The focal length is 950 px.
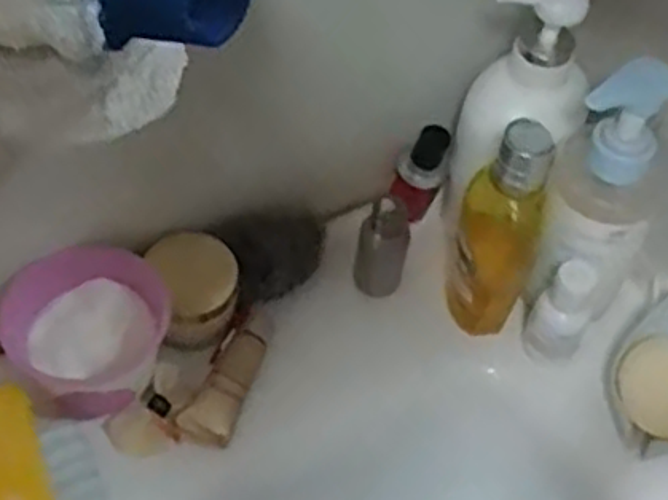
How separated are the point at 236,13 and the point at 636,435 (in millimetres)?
366

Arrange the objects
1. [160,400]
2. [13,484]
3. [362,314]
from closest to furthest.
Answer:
[13,484]
[160,400]
[362,314]

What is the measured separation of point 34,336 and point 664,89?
1.227 ft

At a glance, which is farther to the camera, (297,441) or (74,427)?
(297,441)

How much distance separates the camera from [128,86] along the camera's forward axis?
38.4 centimetres

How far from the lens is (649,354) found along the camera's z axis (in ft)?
1.83

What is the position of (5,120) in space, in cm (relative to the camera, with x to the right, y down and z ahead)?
(-12.5, -4.9, 36.2)

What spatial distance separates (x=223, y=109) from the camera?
570 mm

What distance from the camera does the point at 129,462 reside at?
1.723 feet

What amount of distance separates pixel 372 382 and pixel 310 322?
0.180ft

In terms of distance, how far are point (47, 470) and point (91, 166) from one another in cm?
16.5

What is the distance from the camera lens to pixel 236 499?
0.56 m

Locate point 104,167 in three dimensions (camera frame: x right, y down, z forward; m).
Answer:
(-0.129, -0.046, 0.533)

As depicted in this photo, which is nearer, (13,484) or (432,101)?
(13,484)

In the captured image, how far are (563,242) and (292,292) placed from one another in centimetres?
17.3

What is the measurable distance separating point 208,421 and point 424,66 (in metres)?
0.26

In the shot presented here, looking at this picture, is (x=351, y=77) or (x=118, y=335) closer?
(x=118, y=335)

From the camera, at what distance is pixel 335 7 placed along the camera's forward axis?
1.885ft

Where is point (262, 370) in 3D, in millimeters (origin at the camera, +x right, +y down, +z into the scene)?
(-44, 74, 579)

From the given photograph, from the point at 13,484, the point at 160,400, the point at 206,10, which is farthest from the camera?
the point at 160,400

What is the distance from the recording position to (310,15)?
57.0 centimetres

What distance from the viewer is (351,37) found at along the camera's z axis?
1.929ft

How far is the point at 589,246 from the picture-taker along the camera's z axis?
0.56 metres
